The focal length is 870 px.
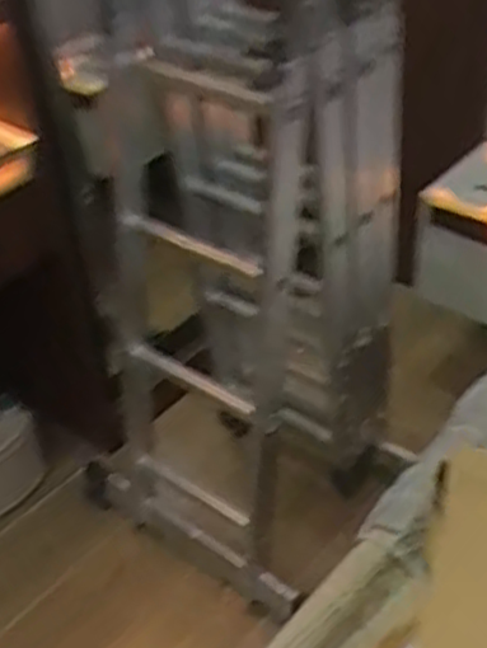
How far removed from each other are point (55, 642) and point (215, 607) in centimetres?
31.8

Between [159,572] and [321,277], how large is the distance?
69.3cm

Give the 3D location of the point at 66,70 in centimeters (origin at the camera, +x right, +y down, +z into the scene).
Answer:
(-48.9, -70.1, 251.5)

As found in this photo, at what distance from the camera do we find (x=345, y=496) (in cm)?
183.0

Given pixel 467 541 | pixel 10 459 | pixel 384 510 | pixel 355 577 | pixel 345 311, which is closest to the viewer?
pixel 467 541

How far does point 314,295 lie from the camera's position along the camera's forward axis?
5.057 ft

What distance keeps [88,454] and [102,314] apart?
1.033 feet

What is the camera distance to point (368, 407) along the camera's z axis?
1811mm

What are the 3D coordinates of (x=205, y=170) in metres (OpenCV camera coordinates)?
(-0.078, -0.318, 1.857)

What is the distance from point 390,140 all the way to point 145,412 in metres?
0.800

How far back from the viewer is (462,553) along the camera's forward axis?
1.620 ft

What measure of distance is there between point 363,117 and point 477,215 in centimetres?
63.7

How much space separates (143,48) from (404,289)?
88.6 centimetres

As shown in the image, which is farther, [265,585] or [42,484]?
[42,484]

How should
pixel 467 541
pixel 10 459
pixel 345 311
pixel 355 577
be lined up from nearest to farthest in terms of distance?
pixel 467 541 < pixel 355 577 < pixel 345 311 < pixel 10 459

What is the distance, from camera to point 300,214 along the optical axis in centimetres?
137.4

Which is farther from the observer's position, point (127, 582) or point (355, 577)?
point (127, 582)

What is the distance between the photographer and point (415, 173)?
2334 mm

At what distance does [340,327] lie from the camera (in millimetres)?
1628

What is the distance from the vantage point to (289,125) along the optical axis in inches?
49.09

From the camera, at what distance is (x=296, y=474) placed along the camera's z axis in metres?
1.787

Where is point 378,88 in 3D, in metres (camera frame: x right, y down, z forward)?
(0.215, -0.372, 1.408)

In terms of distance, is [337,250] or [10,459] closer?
[337,250]
